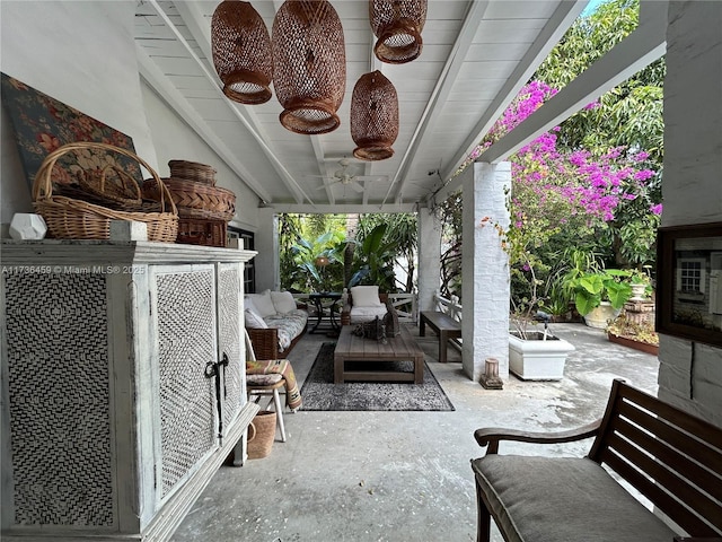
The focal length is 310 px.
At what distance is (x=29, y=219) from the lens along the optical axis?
36.5 inches

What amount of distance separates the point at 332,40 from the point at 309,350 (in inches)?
175

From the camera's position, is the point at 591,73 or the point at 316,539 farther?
the point at 591,73

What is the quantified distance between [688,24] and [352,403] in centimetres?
323

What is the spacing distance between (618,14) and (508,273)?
18.0ft

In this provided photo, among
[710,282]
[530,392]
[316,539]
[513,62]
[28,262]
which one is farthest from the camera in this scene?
[530,392]

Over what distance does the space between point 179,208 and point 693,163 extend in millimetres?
2123

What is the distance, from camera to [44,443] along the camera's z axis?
97 cm

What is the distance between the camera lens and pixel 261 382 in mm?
2311

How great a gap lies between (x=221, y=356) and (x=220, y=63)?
1292 millimetres

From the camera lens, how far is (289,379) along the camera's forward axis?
2.45 metres

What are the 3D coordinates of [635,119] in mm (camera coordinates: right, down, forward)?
(4750, -2624, 5332)

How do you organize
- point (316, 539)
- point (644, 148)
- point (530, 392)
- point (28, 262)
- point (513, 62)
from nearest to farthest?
point (28, 262), point (316, 539), point (513, 62), point (530, 392), point (644, 148)

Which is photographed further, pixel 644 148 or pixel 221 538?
pixel 644 148

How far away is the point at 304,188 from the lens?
221 inches

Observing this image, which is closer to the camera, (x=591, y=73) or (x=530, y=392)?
(x=591, y=73)

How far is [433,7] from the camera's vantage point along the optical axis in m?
1.77

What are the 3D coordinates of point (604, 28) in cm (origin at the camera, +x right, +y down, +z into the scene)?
(424, -422, 538)

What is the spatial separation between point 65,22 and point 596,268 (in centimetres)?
833

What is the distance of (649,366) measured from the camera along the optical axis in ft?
13.5

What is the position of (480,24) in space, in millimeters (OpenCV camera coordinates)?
(726, -1503, 1880)

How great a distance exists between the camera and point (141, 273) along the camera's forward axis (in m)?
0.99

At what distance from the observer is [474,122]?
3.25 meters
